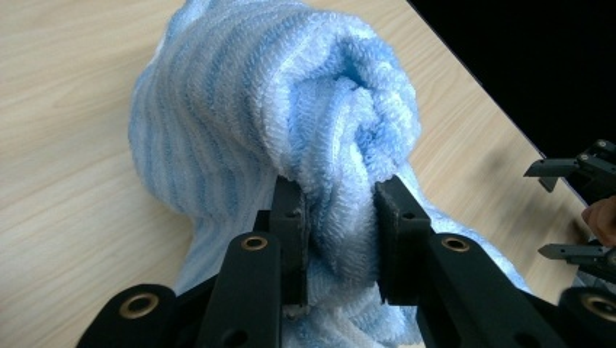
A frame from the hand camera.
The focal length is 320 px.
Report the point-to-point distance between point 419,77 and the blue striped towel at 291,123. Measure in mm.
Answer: 337mm.
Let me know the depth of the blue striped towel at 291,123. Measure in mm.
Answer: 87mm.
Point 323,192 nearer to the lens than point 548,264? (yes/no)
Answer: Yes.
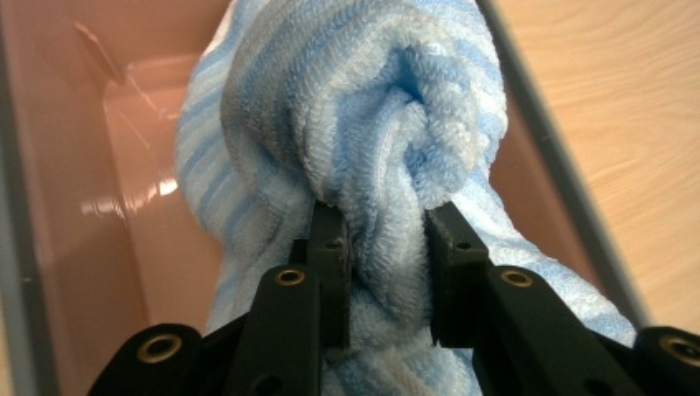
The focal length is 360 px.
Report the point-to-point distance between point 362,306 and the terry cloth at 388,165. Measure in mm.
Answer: 34mm.
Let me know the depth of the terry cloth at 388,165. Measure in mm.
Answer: 83mm.
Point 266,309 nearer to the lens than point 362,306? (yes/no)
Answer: Yes.
